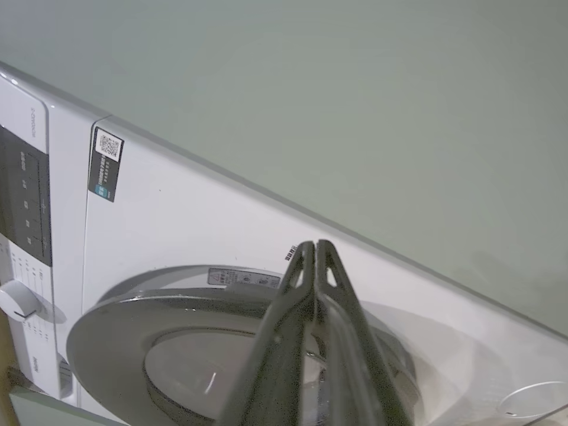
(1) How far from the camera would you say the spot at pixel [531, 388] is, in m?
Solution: 0.345 meters.
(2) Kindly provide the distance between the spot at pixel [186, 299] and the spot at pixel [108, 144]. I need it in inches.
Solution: 5.7 inches.
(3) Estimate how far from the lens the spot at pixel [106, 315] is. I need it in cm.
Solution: 31.3 centimeters.
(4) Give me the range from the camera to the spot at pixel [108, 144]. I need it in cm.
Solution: 22.8 centimeters.
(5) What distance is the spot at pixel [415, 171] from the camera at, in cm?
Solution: 20.8 centimeters.
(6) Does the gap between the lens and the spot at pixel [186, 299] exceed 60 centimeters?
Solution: No.
